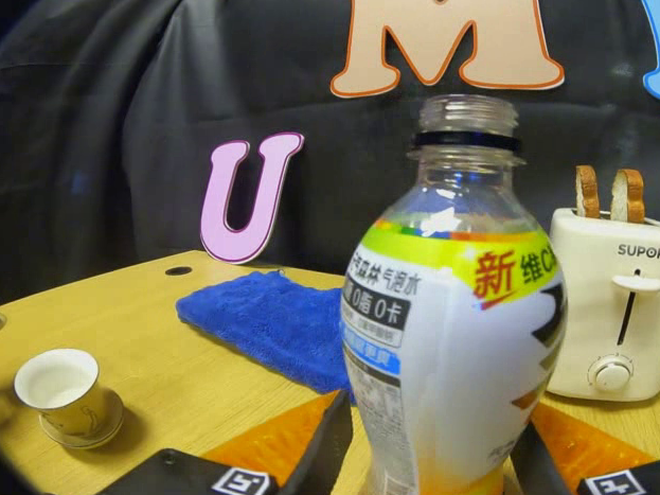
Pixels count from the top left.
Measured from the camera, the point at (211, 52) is 75 centimeters away.
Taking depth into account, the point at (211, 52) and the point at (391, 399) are 100 centimeters apart.
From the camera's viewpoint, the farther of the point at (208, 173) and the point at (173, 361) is the point at (208, 173).
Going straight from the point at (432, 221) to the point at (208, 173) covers 89 centimeters.
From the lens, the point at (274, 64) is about 70 centimeters away.
